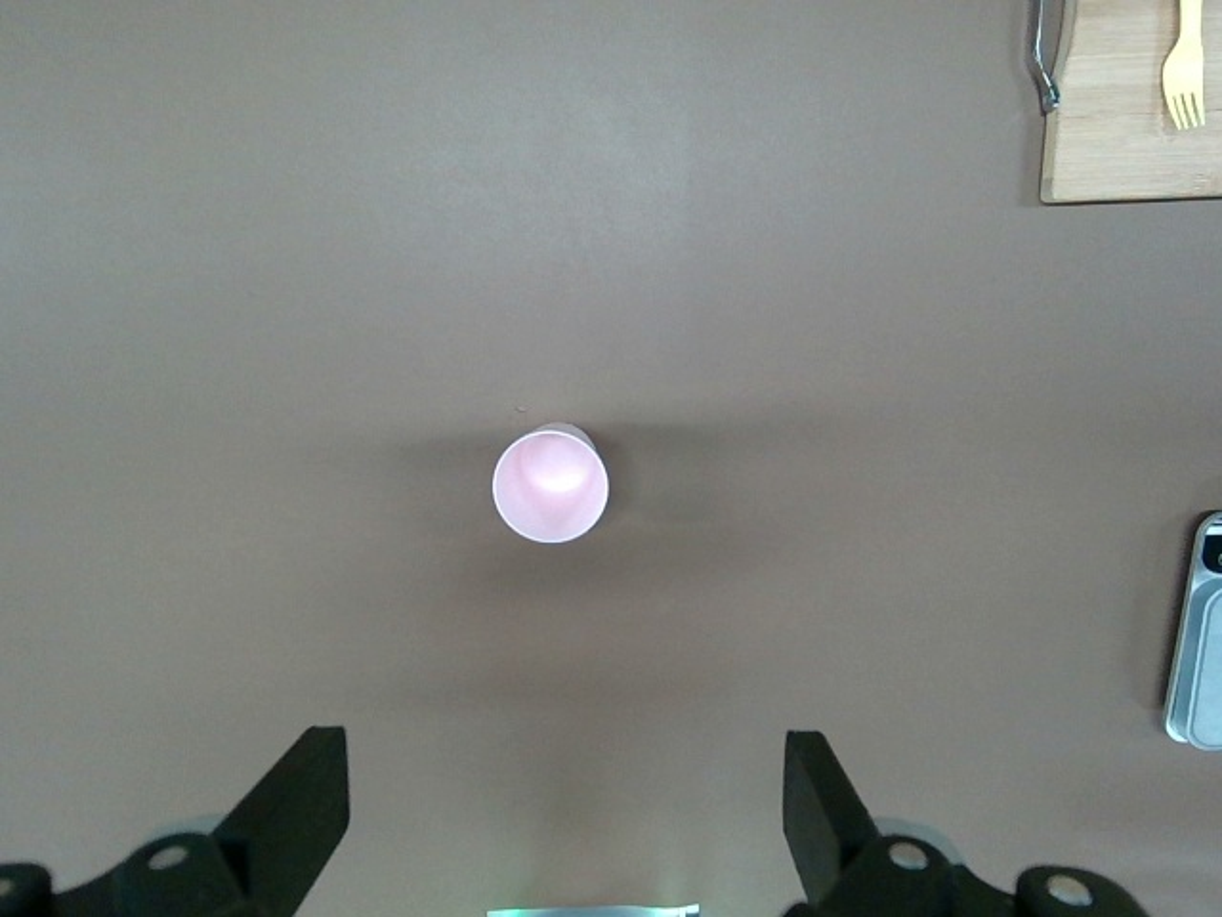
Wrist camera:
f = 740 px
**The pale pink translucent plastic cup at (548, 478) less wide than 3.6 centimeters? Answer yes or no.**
No.

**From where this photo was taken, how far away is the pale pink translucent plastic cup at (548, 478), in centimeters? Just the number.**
55.3

